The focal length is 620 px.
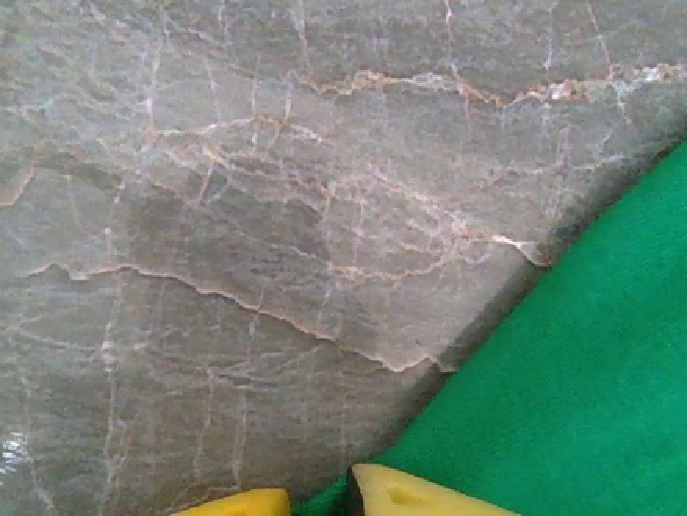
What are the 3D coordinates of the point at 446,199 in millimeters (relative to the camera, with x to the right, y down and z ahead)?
(16, -9, 96)

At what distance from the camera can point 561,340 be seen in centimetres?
9.4

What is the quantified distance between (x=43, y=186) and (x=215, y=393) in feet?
0.127

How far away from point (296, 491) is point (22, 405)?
43 mm

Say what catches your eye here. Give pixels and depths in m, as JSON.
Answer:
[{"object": "grey veined stone-look tabletop", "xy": [176, 129], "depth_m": 0.088}]

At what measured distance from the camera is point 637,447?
97 mm

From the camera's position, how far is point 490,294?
98 mm

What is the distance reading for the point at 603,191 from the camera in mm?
101

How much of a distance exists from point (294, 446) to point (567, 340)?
0.145 ft

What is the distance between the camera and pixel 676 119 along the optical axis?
0.103 meters

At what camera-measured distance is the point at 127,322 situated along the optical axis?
0.088m

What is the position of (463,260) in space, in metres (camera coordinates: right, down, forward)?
(0.019, 0.000, 0.097)

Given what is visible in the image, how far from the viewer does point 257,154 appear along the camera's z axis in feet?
0.296

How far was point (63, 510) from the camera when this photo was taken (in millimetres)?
87

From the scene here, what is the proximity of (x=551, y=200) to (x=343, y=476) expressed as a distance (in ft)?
0.177
